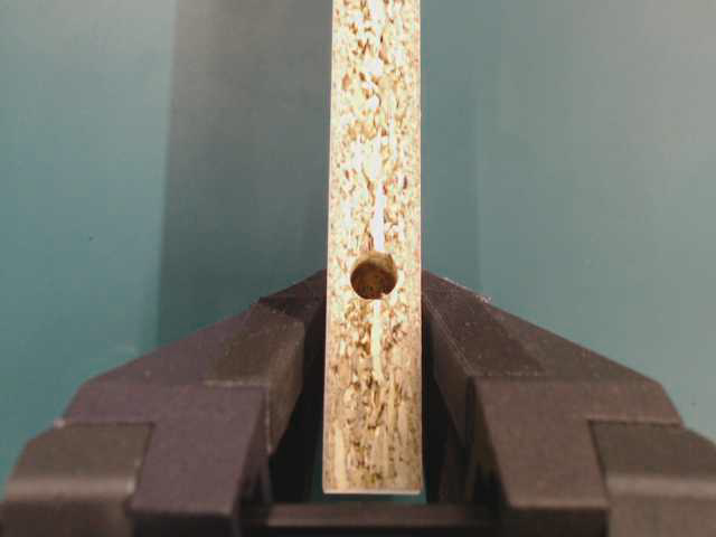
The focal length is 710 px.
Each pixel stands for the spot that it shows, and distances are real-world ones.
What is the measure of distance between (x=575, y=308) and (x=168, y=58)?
0.114 m

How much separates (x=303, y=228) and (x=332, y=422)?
0.177 feet

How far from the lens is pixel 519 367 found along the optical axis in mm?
94

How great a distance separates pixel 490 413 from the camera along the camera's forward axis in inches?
3.26

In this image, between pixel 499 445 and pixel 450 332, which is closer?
pixel 499 445

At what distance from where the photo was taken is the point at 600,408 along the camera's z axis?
0.271 ft

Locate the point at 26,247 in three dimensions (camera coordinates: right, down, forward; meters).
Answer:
(-0.075, -0.004, 0.167)

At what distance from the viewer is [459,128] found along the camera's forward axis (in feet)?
0.561

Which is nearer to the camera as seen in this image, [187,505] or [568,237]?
[187,505]

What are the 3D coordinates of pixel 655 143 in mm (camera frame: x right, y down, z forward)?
(74, -29, 170)

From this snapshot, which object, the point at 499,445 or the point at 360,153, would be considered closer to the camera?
the point at 499,445

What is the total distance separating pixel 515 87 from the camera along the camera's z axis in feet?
0.567

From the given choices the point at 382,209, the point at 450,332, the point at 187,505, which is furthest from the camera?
the point at 382,209

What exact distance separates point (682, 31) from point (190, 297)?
136 mm

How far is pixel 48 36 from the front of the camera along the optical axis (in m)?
0.176

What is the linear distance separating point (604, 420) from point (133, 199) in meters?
0.123

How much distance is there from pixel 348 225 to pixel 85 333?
0.069m

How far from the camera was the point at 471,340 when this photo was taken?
0.107 meters

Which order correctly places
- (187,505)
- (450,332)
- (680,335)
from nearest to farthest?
(187,505) → (450,332) → (680,335)

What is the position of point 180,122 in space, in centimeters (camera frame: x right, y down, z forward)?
(-4.0, -3.4, 17.2)

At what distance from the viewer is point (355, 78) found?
5.74 inches

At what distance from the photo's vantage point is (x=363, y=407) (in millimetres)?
126

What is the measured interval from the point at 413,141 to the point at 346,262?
0.093ft
